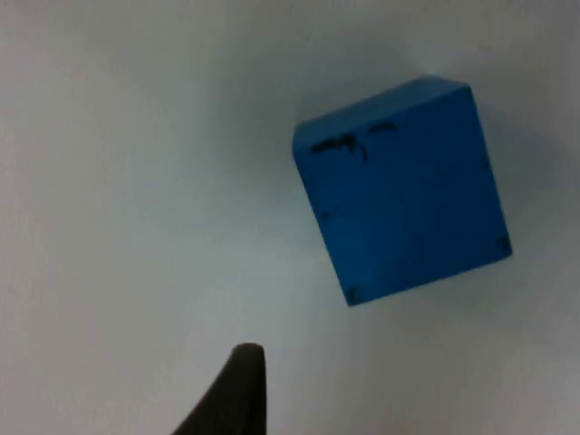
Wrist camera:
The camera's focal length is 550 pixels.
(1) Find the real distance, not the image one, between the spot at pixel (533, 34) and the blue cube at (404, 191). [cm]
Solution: approx 8.0 cm
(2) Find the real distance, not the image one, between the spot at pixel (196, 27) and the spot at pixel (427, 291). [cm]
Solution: approx 12.8 cm
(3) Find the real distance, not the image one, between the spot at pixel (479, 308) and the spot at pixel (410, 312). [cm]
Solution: approx 2.7 cm
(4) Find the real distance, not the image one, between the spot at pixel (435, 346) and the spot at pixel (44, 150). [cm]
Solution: approx 16.6 cm
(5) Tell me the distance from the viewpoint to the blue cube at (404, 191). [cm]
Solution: Approximately 15.1 cm.
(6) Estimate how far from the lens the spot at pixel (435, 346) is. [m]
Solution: Maybe 0.222 m.
